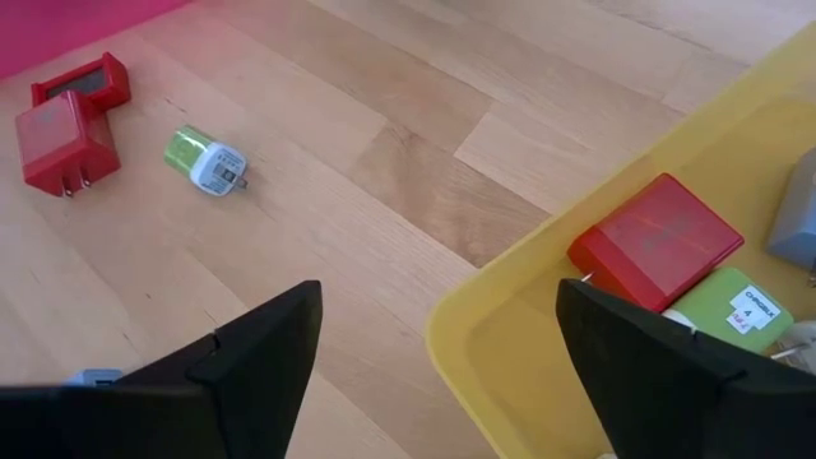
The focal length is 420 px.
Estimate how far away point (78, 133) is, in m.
0.261
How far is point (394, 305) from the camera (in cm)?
22.0
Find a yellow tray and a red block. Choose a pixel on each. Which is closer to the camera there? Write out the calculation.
Yellow tray: at (732, 151), depth ≈ 22.0 cm
Red block: at (661, 241), depth ≈ 18.1 cm
Depths: 18.1 < 22.0
Answer: red block
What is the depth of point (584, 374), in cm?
9.4
